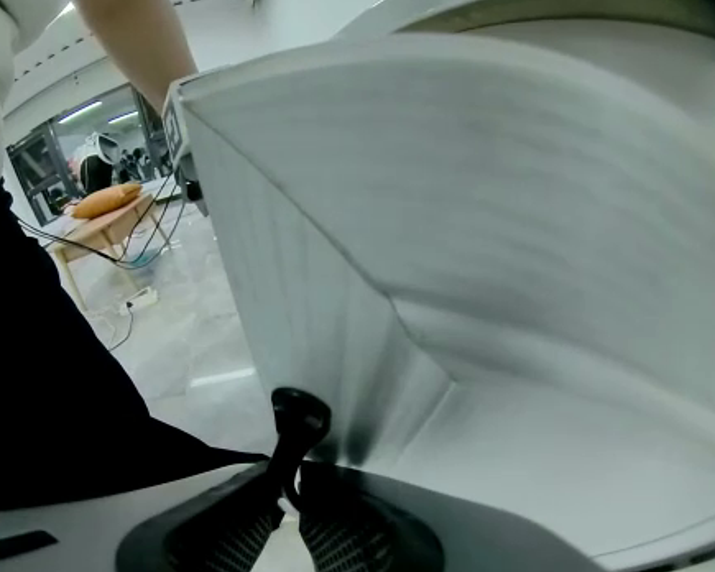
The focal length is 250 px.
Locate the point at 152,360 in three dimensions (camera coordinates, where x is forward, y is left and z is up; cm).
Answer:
(73.3, 81.4, -27.3)

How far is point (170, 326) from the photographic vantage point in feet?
2.972

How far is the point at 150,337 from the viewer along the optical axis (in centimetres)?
82.9

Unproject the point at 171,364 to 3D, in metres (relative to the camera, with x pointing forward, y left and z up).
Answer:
(0.739, 0.708, -0.281)

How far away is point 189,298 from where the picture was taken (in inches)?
42.90

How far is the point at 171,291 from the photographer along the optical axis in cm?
112.5

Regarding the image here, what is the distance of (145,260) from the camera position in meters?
1.429

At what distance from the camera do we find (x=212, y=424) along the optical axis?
578 mm

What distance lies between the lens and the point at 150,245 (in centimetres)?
163.2

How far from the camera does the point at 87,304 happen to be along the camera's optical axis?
955 millimetres

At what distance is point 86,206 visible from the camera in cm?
98.1

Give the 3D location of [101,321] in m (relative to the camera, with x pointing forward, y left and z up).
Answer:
(0.861, 1.341, -0.117)
